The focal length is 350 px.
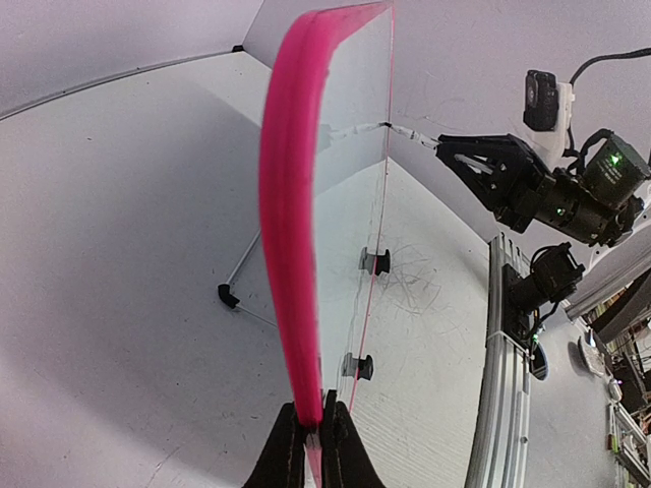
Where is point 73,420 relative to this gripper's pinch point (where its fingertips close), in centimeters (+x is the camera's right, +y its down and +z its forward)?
(-17.9, 8.3, 9.3)

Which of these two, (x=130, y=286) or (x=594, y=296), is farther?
(x=594, y=296)

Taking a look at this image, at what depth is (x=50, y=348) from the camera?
0.681 feet

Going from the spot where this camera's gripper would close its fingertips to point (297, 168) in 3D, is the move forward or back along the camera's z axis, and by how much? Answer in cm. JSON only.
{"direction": "back", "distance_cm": 5.1}

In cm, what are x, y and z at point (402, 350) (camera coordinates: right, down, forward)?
(10.3, 13.5, 39.3)

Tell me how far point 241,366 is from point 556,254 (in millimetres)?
519

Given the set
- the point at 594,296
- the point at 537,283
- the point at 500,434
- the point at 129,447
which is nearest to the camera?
the point at 129,447

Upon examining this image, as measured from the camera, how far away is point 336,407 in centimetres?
8.5

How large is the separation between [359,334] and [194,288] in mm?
186

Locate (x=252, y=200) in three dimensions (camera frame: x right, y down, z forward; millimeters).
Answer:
(-79, -46, 424)

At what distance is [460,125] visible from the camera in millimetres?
638

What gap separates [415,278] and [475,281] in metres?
0.169

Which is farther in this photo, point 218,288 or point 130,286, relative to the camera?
point 218,288

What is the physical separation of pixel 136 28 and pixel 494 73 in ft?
2.087

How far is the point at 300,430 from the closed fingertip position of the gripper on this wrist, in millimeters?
18

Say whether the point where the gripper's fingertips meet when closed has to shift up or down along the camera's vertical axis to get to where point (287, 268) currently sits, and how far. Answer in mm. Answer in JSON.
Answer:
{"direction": "up", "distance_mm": 47}

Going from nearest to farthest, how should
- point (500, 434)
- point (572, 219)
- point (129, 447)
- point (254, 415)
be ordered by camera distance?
1. point (129, 447)
2. point (254, 415)
3. point (572, 219)
4. point (500, 434)

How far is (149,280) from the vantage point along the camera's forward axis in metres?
0.291

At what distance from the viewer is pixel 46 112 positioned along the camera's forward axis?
33.2cm

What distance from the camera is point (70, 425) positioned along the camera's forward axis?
18.3 centimetres

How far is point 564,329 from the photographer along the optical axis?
0.668 m

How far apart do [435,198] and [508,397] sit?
1.389 ft

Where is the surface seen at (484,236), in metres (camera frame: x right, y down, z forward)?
(0.379, -0.003, 0.719)

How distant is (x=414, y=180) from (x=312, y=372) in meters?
0.681

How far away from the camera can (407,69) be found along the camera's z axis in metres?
0.623

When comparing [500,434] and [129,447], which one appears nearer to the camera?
[129,447]

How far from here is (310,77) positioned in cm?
4.2
